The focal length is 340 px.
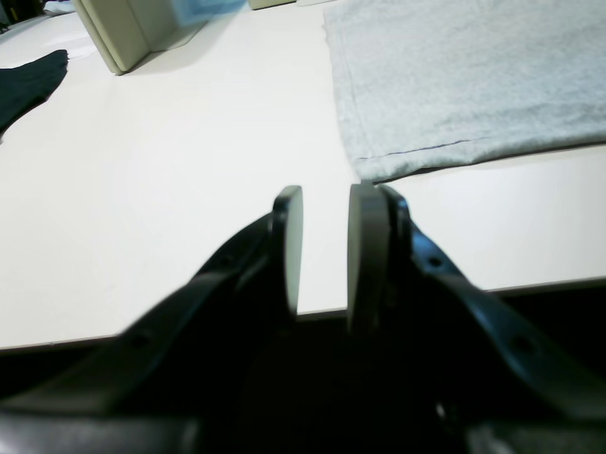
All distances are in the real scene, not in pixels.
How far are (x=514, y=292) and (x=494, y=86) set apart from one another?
0.218m

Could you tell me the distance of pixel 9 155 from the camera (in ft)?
1.529

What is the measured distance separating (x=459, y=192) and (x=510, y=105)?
113mm

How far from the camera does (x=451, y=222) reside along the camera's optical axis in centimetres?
20.5

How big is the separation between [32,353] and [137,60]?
0.559 m

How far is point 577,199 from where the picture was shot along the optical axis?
19.1 centimetres

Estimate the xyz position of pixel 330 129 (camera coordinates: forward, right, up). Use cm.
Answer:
(31.7, 2.6, 9.0)

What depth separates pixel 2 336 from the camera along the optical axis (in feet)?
0.793

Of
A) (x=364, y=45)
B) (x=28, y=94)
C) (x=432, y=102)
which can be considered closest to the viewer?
(x=432, y=102)

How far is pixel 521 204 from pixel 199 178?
256mm

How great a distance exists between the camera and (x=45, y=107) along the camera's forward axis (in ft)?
1.871

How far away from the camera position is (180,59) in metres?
0.577

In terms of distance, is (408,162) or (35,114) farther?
(35,114)

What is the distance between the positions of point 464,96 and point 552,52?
0.374ft

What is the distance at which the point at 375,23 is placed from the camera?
0.482 metres

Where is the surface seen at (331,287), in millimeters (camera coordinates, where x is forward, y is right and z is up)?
(197, 17, -35)

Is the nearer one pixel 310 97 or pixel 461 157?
pixel 461 157

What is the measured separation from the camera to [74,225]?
1.028 ft

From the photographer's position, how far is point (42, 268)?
282mm

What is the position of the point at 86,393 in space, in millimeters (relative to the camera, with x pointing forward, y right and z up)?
(53, -32, -25)

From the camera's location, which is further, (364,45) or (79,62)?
(79,62)

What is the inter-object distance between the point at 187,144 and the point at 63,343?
0.214m

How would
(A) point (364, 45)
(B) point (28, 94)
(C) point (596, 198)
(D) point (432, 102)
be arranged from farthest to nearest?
(B) point (28, 94)
(A) point (364, 45)
(D) point (432, 102)
(C) point (596, 198)
